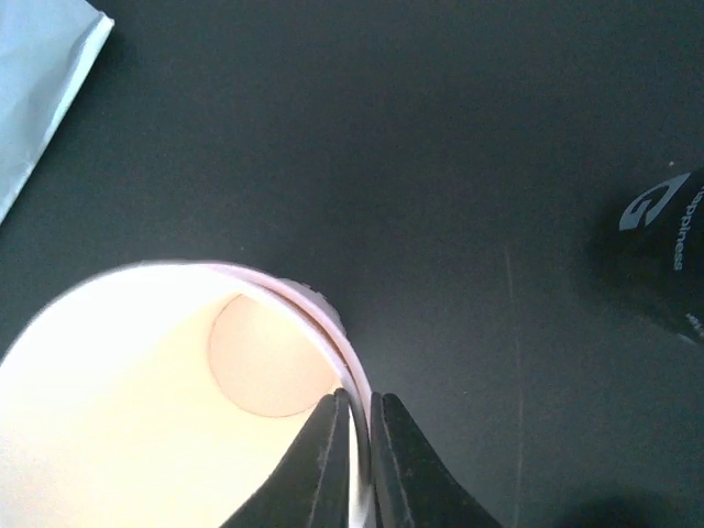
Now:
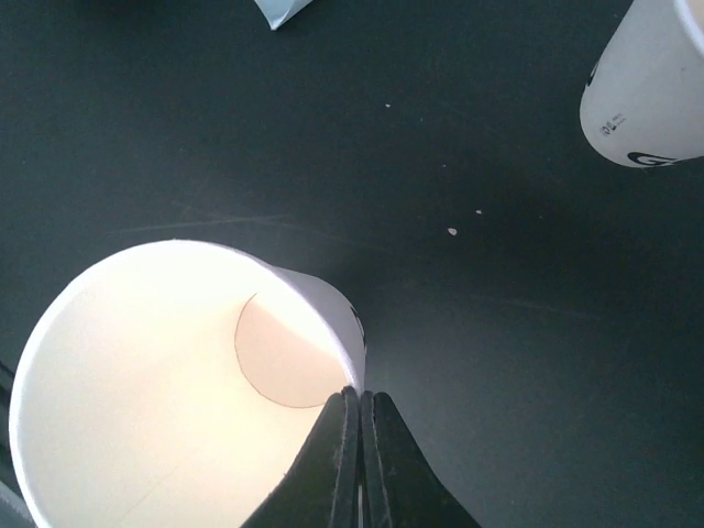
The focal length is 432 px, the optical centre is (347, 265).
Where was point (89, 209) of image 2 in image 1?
out of view
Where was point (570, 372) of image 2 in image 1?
out of view
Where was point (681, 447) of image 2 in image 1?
out of view
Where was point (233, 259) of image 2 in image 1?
moved
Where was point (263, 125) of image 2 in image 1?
out of view
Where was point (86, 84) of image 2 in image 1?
out of view
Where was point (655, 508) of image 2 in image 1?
out of view
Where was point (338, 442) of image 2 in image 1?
on the gripper
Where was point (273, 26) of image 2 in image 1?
out of view
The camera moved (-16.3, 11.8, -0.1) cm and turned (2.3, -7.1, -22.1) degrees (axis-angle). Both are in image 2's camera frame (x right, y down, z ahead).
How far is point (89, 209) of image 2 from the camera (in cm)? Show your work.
Match in image 1: out of view, so can't triangulate
Estimated depth: about 27.1 cm
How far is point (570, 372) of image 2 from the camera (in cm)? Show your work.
Match in image 1: out of view, so can't triangulate
Estimated depth: about 22.3 cm
